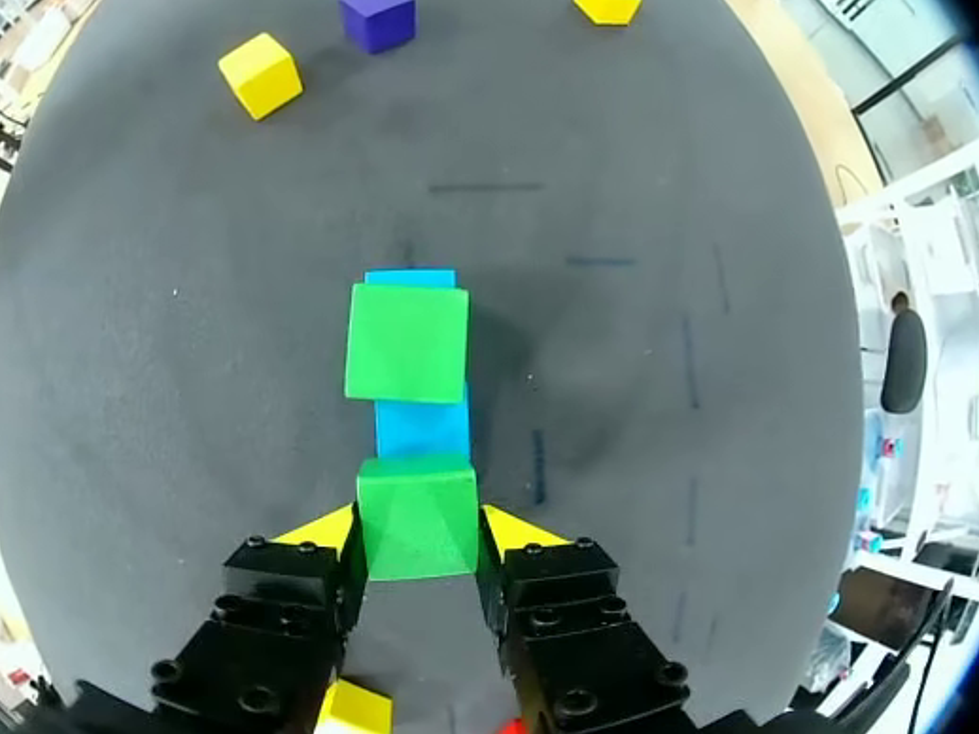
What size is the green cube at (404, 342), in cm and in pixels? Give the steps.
Actual size ≈ 3.0 cm
Edges: (349, 340), (466, 346)
Apparent size = √((466 − 349)² + (346 − 340)²) = 117 px
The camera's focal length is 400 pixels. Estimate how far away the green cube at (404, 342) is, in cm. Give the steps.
Depth = focal length × actual size ÷ apparent size = 400 × 3.0 ÷ 117 = 10.3 cm
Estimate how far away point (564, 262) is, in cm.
16.4
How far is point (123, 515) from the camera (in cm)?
14.8
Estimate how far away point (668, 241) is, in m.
0.167
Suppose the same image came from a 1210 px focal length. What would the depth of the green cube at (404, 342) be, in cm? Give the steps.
Depth = focal length × actual size ÷ apparent size = 1210 × 3.0 ÷ 117 = 31.0 cm
